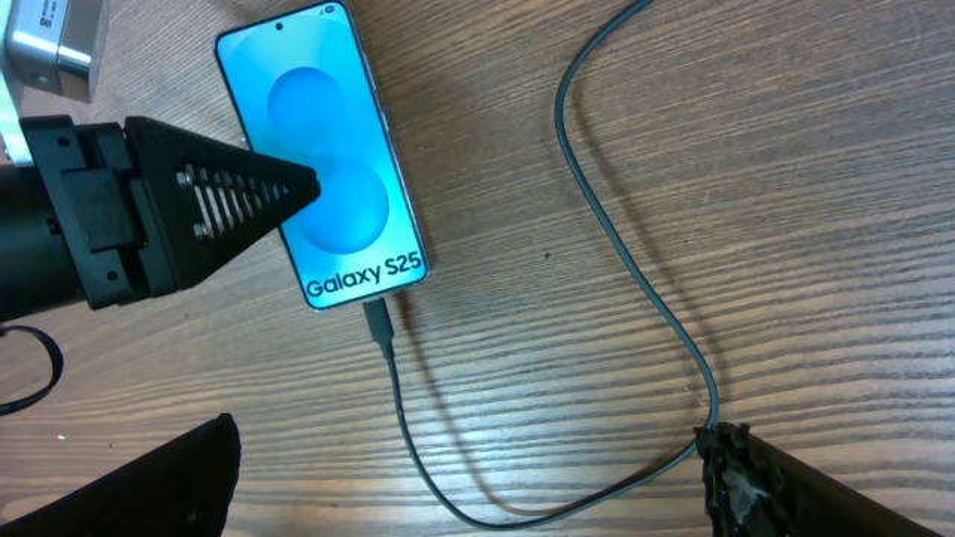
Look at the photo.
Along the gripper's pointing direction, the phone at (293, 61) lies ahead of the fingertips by 6.9 inches.
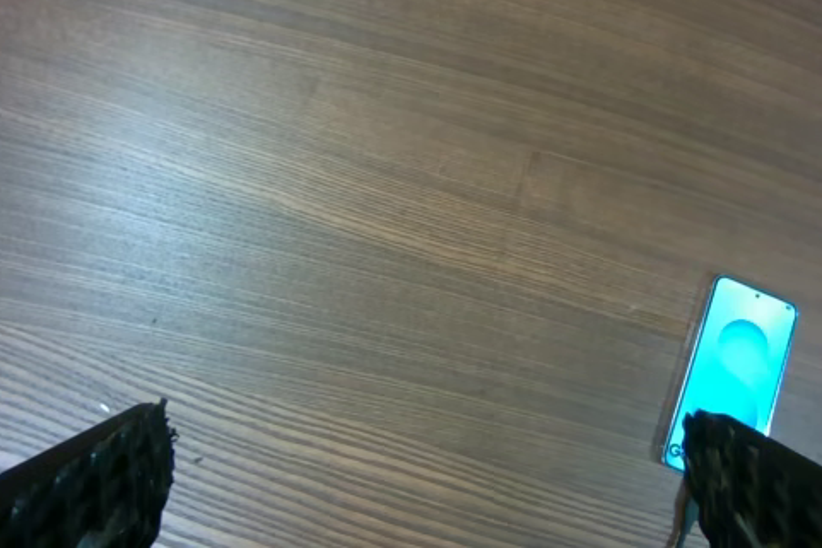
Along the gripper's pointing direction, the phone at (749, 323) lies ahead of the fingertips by 10.7 inches.
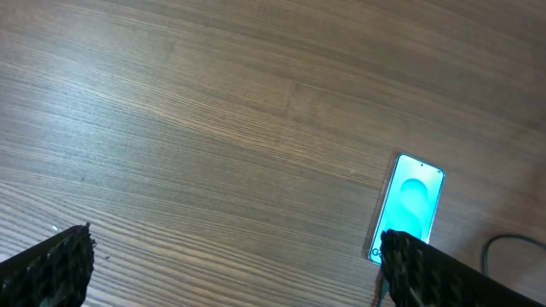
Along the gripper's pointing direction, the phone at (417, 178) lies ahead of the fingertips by 10.8 inches.
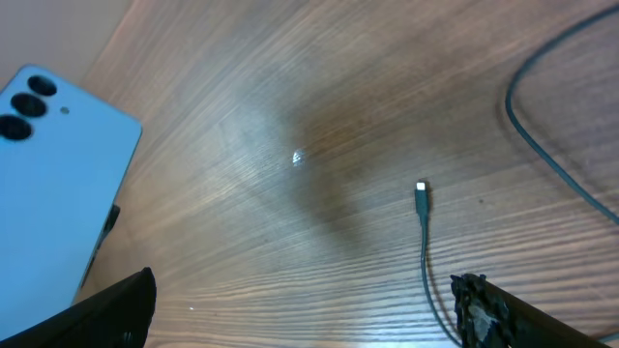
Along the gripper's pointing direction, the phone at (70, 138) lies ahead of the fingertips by 3.8 inches.
